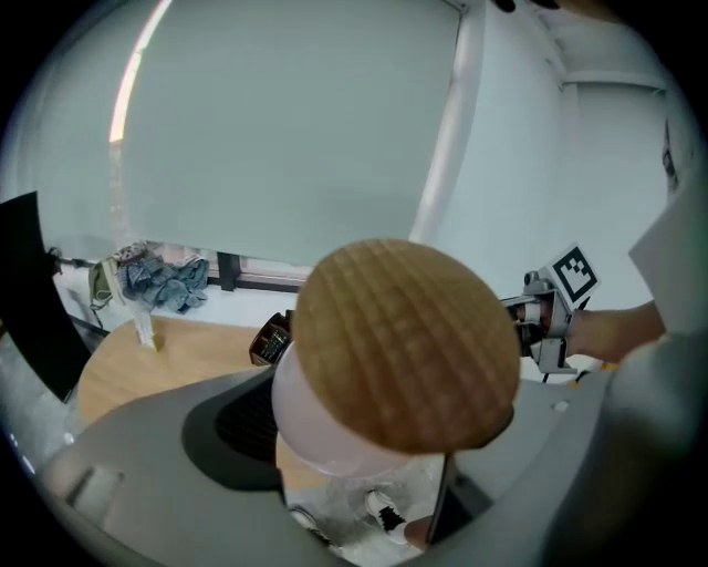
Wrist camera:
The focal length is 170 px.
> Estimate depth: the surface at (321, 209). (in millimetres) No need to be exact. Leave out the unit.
685
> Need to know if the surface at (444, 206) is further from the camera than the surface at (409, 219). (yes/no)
No.
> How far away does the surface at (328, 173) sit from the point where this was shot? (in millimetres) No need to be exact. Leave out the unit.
619
